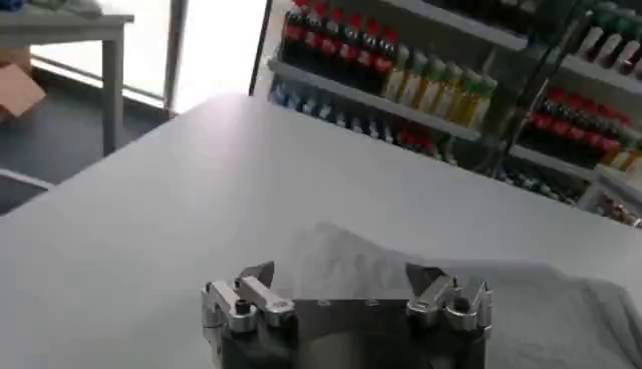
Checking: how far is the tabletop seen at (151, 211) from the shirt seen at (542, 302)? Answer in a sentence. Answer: I get 0.37 meters.
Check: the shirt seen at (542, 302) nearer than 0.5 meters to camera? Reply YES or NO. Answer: YES
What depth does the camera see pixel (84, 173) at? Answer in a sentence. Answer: I'd estimate 0.28 meters.
